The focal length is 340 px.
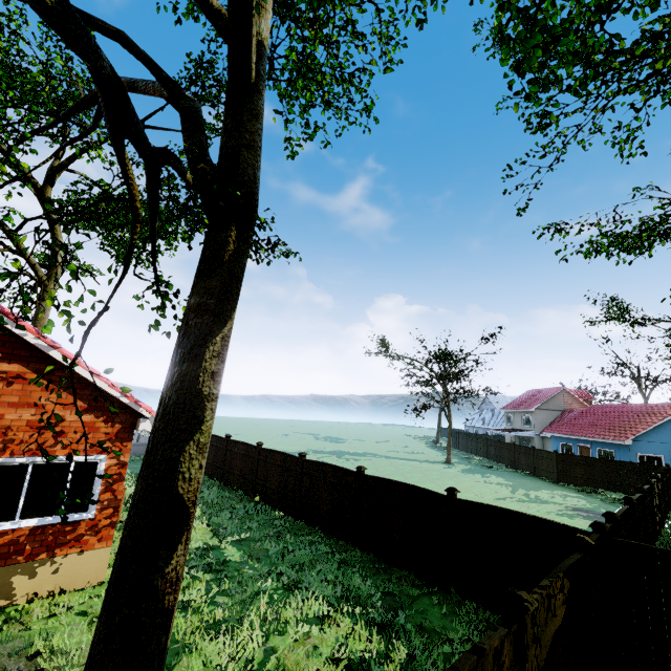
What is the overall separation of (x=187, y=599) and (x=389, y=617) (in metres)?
4.49

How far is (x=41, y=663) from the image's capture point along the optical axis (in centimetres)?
547

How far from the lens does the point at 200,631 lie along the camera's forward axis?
6539 mm

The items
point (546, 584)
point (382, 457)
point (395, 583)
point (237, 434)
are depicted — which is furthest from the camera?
point (237, 434)

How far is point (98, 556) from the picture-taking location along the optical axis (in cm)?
790

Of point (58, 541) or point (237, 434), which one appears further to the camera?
point (237, 434)

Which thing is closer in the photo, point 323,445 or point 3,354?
point 3,354

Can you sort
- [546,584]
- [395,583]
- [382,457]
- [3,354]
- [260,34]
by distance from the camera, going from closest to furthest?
[546,584], [260,34], [3,354], [395,583], [382,457]

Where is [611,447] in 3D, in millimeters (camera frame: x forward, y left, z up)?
(27641, -22760, -9199)

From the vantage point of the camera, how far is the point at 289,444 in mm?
41406

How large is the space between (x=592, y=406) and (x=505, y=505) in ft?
84.6

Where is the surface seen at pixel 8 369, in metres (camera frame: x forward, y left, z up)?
(7.18, 6.99, -0.73)

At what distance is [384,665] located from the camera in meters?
5.91

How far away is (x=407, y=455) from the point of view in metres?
39.1

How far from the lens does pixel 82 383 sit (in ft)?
26.3

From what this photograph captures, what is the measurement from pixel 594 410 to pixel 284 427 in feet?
176

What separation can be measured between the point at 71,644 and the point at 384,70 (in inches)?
718

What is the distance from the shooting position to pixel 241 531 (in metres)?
11.4

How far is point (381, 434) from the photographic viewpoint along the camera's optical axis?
2820 inches

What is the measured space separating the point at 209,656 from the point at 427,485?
60.7 feet

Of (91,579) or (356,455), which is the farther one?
(356,455)

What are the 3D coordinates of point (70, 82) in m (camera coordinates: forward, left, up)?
(11.63, 9.18, 8.78)

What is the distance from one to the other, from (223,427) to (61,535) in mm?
54210
